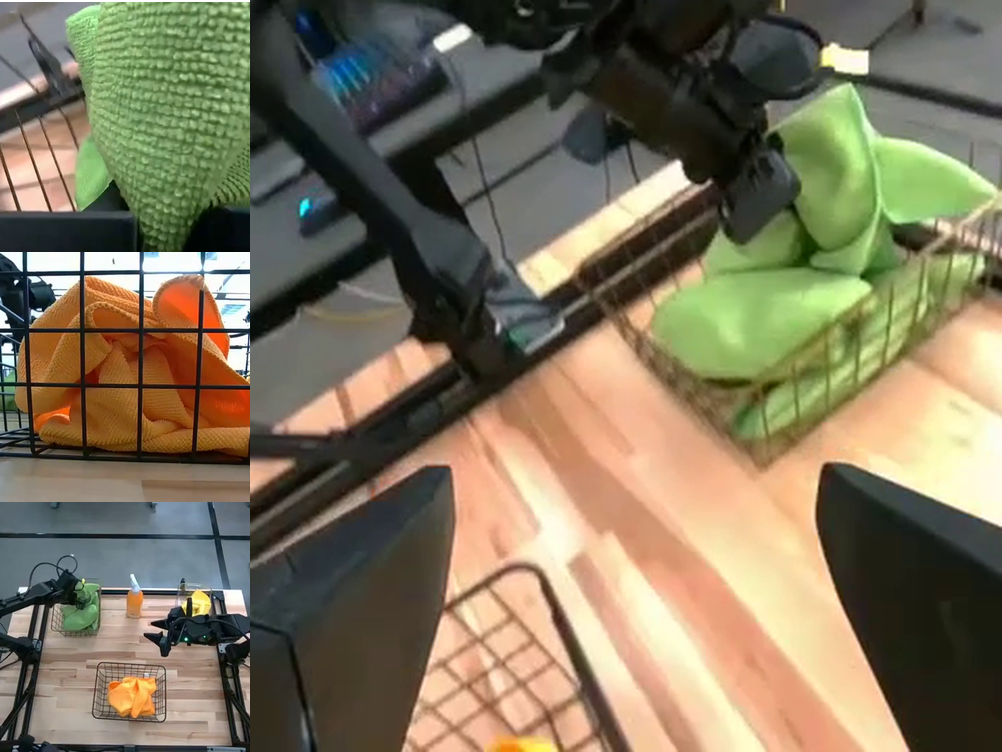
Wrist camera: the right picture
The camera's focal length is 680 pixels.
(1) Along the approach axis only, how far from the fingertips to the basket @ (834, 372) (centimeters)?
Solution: Something like 39 cm.
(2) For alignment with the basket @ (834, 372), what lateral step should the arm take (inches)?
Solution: Probably 7 in right.
